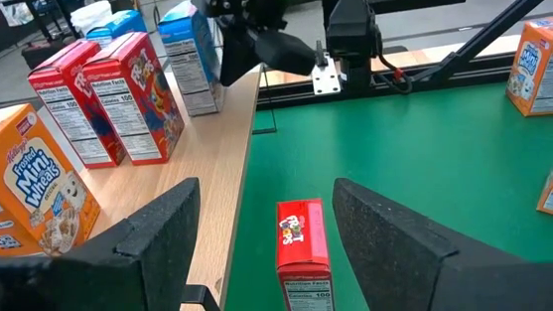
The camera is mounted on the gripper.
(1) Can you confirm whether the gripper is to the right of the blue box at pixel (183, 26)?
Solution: yes
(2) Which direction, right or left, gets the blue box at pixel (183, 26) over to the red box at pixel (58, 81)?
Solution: left
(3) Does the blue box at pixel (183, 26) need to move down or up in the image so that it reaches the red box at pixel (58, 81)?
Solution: down
